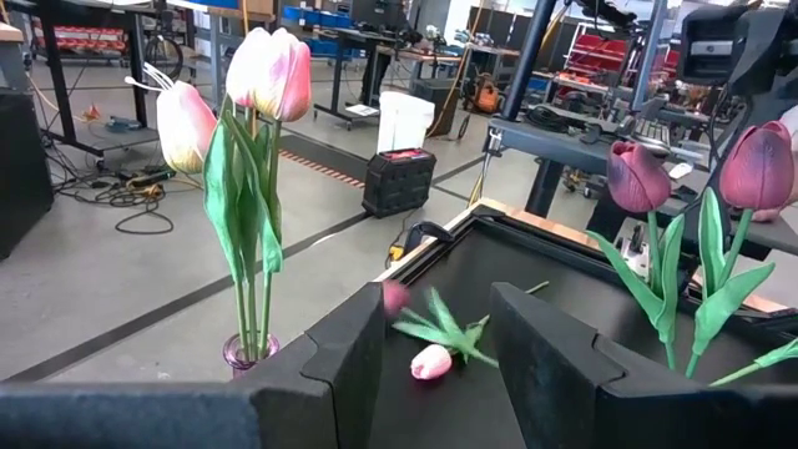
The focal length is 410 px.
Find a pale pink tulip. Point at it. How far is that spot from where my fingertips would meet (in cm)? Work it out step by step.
Where the fingertips would meet: pixel (440, 298), depth ≈ 11.0 cm
Pale pink tulip: pixel (430, 363), depth ≈ 44.3 cm
Ahead = object depth − fingertip depth = 44.3 − 11.0 = 33.3 cm
Right of the fingertips ≈ 2.1 cm
Down from the fingertips ≈ 12.9 cm
Distance = √(ahead² + right² + down²) = √(33.3² + 2.1² + 12.9²) = 35.8 cm
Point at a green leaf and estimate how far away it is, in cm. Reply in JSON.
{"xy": [716, 309], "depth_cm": 25.7}
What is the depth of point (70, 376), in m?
1.295
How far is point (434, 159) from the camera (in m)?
2.759
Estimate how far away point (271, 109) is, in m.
0.217
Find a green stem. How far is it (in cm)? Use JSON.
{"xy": [730, 262], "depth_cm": 26.5}
